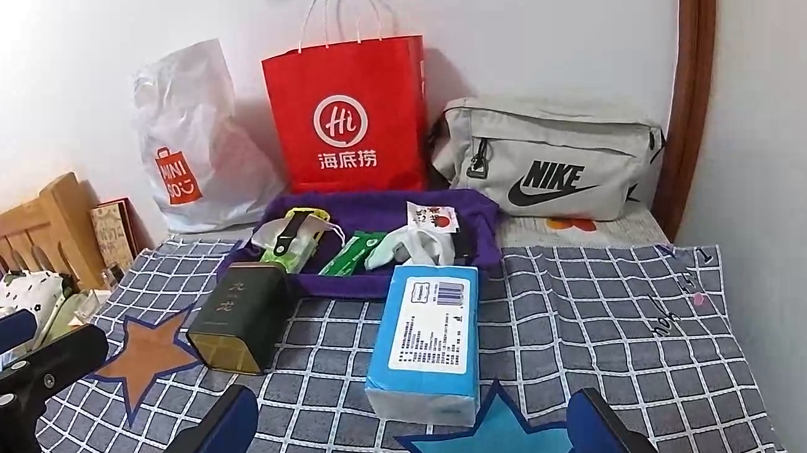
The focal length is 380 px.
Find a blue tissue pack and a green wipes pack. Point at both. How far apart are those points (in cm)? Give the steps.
Blue tissue pack: at (429, 336), depth ~ 32.7 cm
Green wipes pack: at (350, 251), depth ~ 51.2 cm
Offset in the image plane ~ 13.4 cm
Depth offset = 51.2 - 32.7 = 18.5 cm
Total distance = sqrt(offset in the image plane**2 + depth offset**2) = sqrt(13.4**2 + 18.5**2) = 22.8 cm
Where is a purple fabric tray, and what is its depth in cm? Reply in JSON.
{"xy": [344, 285], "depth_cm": 43.5}
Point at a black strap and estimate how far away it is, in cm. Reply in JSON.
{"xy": [289, 239], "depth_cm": 47.4}
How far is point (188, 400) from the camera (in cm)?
34.5
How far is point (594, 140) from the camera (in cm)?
50.1
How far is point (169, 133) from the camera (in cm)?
46.1
